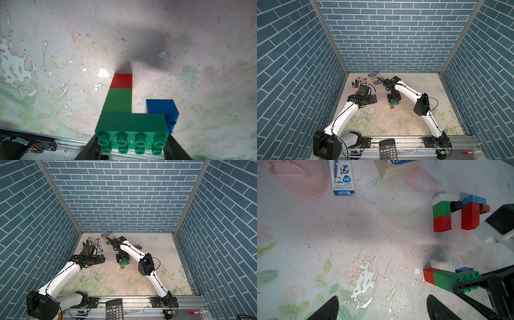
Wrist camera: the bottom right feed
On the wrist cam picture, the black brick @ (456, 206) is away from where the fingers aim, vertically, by 6.5 centimeters up.
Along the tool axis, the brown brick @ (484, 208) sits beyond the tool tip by 25.0 centimeters.
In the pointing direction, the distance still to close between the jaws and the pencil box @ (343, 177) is 19.7 centimeters.
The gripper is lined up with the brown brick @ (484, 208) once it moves 33.1 centimeters to the right and 5.8 centimeters up.
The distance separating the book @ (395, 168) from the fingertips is 27.2 centimeters.
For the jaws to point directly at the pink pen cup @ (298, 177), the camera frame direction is up.
